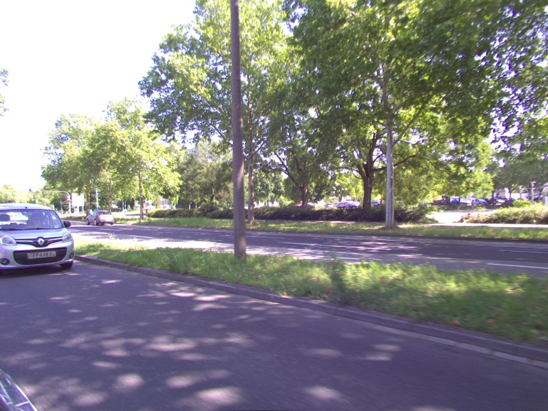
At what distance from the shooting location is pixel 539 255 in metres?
9.04

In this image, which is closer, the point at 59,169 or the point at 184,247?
the point at 184,247

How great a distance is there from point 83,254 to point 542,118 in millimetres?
22874

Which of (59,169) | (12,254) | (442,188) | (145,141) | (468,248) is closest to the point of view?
(12,254)

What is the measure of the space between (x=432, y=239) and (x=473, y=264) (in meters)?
6.62

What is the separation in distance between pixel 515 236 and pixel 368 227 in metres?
6.89

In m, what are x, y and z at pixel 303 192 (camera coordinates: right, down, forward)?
(3.65, -1.56, 42.06)

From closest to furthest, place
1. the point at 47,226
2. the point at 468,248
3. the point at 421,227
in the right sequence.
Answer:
1. the point at 47,226
2. the point at 468,248
3. the point at 421,227

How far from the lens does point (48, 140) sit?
5827cm

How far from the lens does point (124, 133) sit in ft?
121

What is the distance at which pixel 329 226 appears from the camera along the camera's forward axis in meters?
20.6

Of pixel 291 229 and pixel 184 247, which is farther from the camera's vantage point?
pixel 291 229

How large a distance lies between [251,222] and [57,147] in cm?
4641

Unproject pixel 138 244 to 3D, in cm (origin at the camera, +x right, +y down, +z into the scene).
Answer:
(-413, 116, 1029)

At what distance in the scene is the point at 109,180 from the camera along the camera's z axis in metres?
49.9

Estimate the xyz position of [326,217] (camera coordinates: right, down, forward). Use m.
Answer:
(4.80, 1.08, 31.19)

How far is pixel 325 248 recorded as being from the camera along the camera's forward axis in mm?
10891

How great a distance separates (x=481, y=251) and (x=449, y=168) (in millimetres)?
16667

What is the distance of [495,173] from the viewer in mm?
23196

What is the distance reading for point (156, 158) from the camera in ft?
125

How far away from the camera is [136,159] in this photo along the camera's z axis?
123 ft

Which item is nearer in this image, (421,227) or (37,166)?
(421,227)

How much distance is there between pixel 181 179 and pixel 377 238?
34.4 metres
